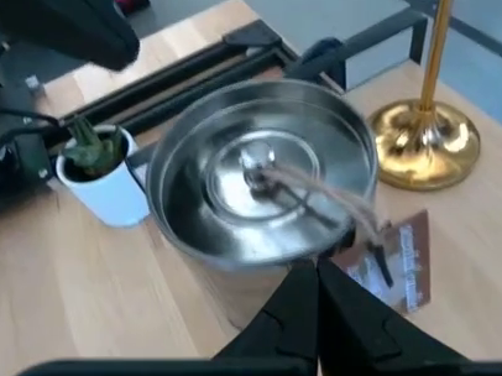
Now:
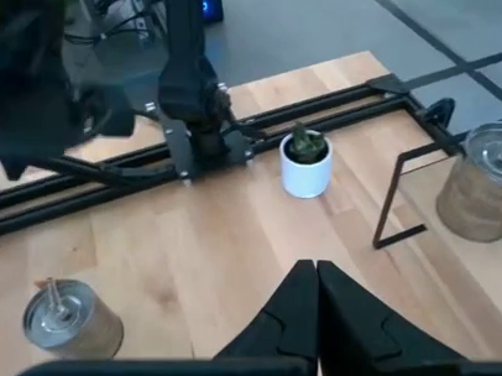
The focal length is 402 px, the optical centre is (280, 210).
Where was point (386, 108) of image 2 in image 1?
[250, 69]
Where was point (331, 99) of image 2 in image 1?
[178, 69]
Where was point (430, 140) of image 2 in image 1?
hidden
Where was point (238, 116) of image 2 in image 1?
[55, 115]
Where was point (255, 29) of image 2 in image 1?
[185, 6]
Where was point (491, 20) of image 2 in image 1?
out of view
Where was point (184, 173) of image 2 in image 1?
out of view
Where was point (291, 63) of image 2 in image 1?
hidden
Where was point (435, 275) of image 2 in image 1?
hidden
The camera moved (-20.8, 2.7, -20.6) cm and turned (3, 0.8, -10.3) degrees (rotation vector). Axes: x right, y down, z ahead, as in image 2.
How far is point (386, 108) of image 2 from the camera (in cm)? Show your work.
Match in image 1: (250, 69)
Lens distortion: small
Corrected for the turn = (250, 69) rotated by (-3, -0.8, 10.3) degrees = (268, 89)
Disparity in x = 268 - 386 = -118 px
Pixels from centre = 268 - 280 = -12 px
Depth = (focal length * move right - pixels from centre * move ahead) / disparity = (402 * (-20.8) - (-12) * (-20.6)) / (-118) = (-8361.6 - 247.2) / (-118) = -8608.8 / (-118) = 73.0 cm
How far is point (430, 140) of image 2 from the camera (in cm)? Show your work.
Match in image 1: hidden, so can't triangulate
Depth by eye ≈ 69.2 cm
